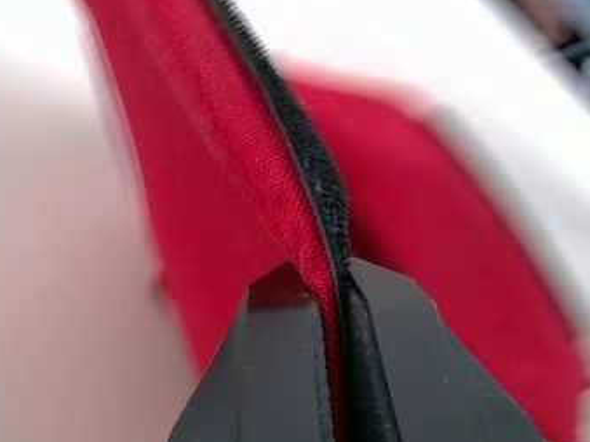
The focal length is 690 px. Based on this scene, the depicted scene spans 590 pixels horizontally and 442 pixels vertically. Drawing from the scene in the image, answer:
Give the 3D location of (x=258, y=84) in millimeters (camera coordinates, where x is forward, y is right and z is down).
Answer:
(95, -5, -19)

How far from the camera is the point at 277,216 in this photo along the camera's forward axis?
8.9 cm

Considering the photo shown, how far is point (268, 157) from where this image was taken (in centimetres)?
9.2

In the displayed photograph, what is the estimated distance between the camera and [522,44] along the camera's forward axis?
0.733 meters

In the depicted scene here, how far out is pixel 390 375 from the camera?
6.7 cm

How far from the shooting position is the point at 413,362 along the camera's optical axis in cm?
6.9

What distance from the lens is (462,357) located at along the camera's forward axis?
0.229ft

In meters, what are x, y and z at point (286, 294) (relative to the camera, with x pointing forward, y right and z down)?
(0.078, -0.001, 0.009)

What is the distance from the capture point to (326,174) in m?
0.093

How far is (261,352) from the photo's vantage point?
69mm

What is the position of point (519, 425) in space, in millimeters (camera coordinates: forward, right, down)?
(64, 21, 19)

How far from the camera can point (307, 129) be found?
96mm
